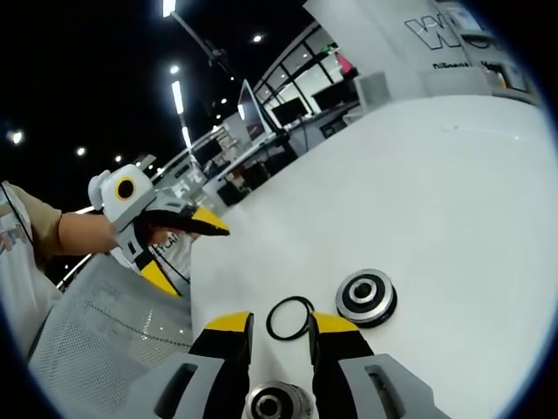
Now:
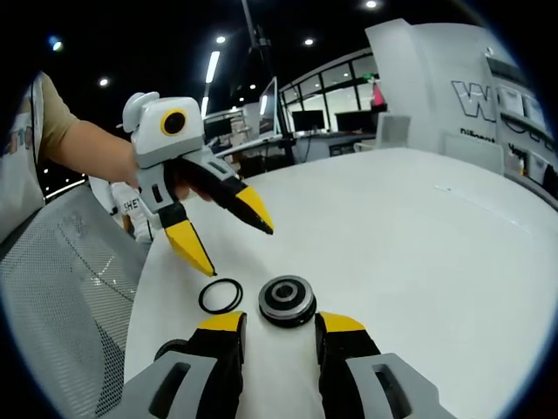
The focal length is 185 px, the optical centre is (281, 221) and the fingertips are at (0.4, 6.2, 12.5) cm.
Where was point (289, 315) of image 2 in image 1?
[373, 316]
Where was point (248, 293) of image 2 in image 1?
[319, 305]
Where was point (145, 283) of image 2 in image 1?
[195, 324]
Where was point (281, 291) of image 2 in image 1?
[358, 291]
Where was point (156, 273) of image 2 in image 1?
[202, 311]
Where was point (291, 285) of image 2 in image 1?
[368, 281]
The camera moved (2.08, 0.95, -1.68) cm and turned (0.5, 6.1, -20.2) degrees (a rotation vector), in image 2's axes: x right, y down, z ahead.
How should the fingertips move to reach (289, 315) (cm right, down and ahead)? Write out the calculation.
Match in image 1: (373, 316)
Lens distortion: too large to triangulate
Depth by eye: about 11.6 cm
Right of the camera: about 0.5 cm
Down from the camera: about 6.5 cm
From the fingertips = (right, down, depth) - fingertips = (0.5, 6.5, 11.6) - (0.4, 6.2, 12.5) = (0.1, 0.3, -0.9) cm
Would closing now pinch that exact spot? yes
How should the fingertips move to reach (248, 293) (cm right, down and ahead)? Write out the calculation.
Match in image 1: (319, 305)
Lens distortion: too large to triangulate
Depth by eye: about 16.2 cm
Right of the camera: about -3.0 cm
Down from the camera: about 6.7 cm
From the fingertips = (right, down, depth) - fingertips = (-3.0, 6.7, 16.2) - (0.4, 6.2, 12.5) = (-3.4, 0.5, 3.7) cm
Would closing now pinch that exact spot? no
